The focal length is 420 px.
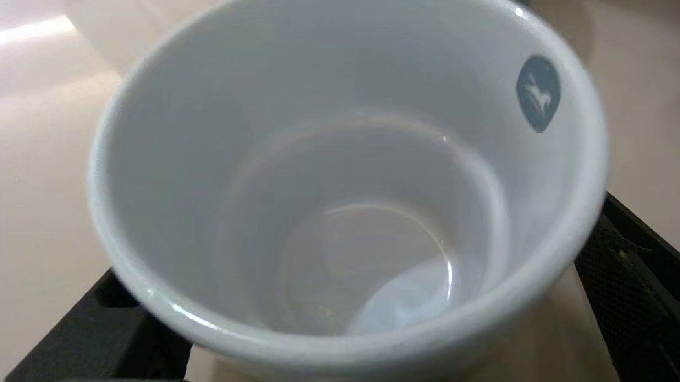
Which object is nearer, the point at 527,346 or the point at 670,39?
the point at 527,346

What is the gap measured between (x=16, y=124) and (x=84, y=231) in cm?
8.3

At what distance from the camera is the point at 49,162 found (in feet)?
0.613

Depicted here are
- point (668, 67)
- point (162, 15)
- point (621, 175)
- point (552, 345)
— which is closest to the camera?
point (552, 345)

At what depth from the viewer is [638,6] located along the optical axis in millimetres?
195

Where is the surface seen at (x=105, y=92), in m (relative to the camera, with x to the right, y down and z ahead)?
(-0.114, -0.048, 0.210)

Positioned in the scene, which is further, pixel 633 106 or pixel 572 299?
pixel 633 106

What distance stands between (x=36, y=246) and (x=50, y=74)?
10.9 centimetres

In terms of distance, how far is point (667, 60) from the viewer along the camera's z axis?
0.570 ft

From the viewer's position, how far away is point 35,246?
0.532 feet

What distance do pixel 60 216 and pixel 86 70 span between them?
9.2 centimetres

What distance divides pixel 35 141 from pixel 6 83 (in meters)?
0.055

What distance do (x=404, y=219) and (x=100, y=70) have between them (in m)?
0.181

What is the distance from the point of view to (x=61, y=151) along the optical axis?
190mm

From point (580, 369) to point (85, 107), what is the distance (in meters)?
0.229

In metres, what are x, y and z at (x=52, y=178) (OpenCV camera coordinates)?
(-0.121, -0.005, 0.181)

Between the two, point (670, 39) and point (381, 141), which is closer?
point (381, 141)

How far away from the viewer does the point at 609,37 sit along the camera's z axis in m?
0.188

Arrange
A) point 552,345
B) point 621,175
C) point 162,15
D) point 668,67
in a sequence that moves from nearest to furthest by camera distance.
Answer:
point 552,345
point 621,175
point 668,67
point 162,15

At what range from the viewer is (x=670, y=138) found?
154 millimetres

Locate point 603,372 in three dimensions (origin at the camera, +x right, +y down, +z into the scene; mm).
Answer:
(75, 52, 115)

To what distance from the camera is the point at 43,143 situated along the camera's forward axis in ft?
0.638

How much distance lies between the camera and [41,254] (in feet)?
0.524
